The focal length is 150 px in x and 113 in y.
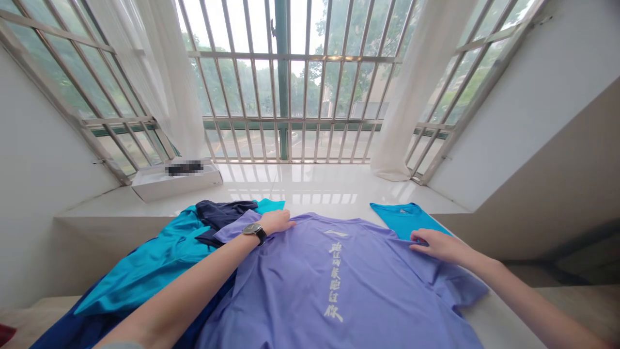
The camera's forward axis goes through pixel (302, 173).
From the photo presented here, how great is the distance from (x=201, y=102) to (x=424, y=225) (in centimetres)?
133.4

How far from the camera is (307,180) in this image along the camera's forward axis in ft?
4.48

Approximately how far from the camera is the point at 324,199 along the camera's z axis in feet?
5.00

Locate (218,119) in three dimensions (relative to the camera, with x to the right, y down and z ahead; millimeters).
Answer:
(-569, -485, 1020)

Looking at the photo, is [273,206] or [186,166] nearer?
[273,206]

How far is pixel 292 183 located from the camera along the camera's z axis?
1.41 m

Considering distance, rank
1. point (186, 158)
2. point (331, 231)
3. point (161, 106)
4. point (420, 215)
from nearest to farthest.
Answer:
1. point (331, 231)
2. point (420, 215)
3. point (161, 106)
4. point (186, 158)

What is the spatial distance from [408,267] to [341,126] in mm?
1002

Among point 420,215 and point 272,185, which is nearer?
point 420,215

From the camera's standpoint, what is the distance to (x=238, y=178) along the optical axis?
1373mm

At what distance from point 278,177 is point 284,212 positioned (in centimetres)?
92.8

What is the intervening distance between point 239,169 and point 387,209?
115.5cm

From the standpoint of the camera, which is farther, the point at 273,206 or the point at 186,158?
the point at 186,158

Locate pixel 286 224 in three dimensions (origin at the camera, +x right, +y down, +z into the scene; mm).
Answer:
(-44, 189, 419)

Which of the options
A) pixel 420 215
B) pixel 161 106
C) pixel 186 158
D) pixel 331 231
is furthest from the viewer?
pixel 186 158

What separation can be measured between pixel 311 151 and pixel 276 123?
36.9 centimetres

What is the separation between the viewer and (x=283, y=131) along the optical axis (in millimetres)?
1132

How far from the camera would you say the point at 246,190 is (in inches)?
59.93

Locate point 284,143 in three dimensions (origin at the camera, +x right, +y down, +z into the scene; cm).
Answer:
(-13.7, -31.3, 117.7)

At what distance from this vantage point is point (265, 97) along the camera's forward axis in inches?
39.87

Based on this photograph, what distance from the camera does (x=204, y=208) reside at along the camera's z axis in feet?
1.74

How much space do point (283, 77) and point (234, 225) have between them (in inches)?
42.51

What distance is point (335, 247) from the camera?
16.47 inches
